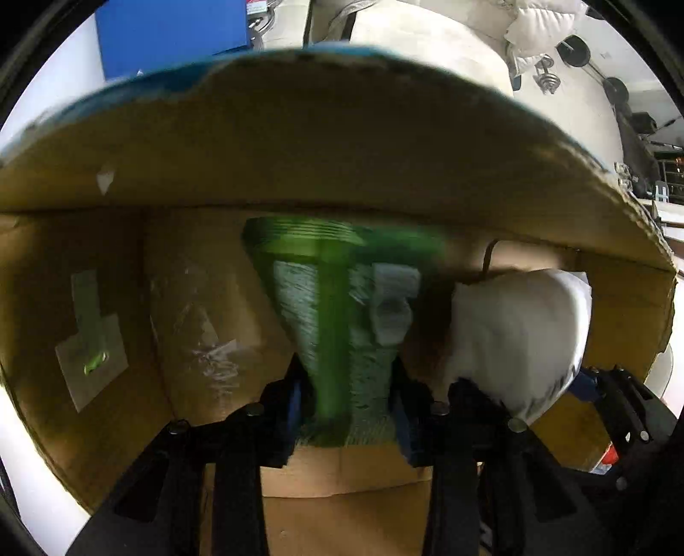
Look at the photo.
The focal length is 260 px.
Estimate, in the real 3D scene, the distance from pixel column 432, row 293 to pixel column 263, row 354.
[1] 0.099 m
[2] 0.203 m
1
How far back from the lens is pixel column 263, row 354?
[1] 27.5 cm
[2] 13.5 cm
2
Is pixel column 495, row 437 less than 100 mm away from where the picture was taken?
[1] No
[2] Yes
2
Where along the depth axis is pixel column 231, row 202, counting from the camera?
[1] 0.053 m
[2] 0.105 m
2
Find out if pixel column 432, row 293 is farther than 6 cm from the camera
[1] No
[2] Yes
2
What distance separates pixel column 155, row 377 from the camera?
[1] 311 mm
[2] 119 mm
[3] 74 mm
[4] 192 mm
2
